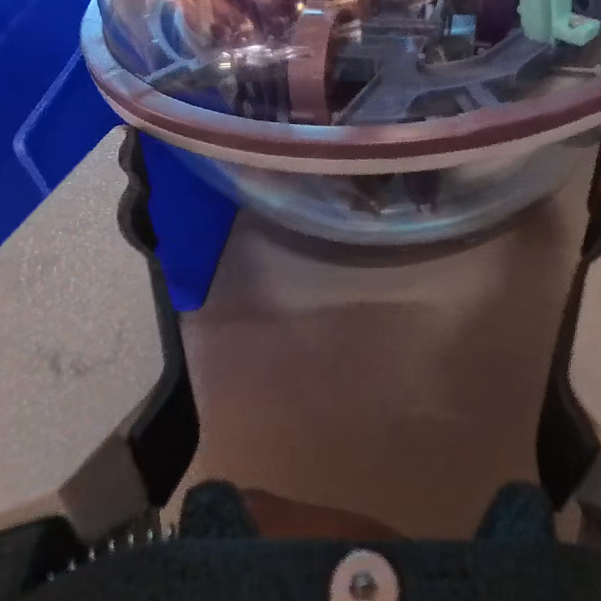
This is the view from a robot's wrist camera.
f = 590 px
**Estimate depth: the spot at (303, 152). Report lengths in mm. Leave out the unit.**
103

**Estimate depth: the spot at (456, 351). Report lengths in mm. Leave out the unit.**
186

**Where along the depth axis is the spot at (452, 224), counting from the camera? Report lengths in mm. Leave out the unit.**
129

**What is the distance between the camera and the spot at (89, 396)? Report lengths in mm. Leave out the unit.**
77

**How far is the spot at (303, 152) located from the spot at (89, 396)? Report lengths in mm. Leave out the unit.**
51

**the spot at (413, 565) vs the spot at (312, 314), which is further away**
spot at (312, 314)

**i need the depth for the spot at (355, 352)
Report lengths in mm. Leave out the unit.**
203

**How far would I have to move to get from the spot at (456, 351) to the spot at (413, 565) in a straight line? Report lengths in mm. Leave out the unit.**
135

